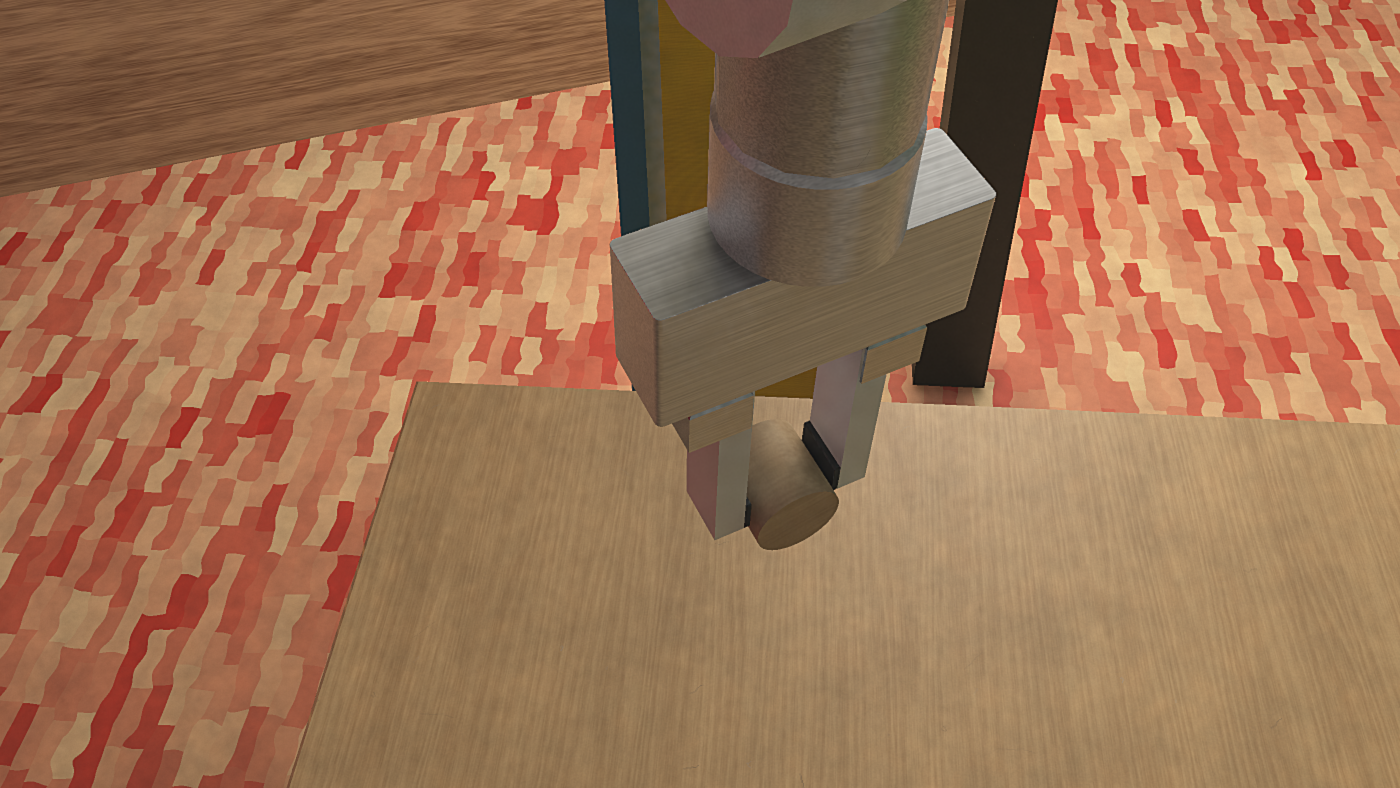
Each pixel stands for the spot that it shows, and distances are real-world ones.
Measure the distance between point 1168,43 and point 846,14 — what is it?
2625mm

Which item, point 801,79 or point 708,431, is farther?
point 708,431

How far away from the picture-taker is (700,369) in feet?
1.218

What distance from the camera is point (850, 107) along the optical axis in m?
0.302

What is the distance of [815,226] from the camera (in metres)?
0.331

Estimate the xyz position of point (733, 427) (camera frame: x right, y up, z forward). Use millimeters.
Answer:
(10, -10, 409)

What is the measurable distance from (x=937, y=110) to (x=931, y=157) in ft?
7.236

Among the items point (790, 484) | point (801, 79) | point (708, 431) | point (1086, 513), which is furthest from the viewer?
point (1086, 513)

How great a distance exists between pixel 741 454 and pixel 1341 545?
386mm

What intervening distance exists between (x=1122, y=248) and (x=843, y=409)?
190.2 cm

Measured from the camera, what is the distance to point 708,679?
24.15 inches

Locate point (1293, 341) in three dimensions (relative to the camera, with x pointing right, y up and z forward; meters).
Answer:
(0.902, 0.080, 2.054)

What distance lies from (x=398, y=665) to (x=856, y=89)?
414mm

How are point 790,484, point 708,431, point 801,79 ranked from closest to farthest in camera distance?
point 801,79, point 708,431, point 790,484

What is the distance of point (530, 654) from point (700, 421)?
264 millimetres

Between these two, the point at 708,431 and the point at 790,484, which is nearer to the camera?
the point at 708,431

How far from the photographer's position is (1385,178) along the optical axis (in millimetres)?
2340

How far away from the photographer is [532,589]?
0.650 metres

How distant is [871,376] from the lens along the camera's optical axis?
42.4cm

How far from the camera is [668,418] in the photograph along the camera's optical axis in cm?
38.3

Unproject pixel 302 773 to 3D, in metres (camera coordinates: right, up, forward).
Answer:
(-0.172, -0.164, 0.583)

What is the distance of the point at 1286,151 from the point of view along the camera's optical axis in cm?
240.0
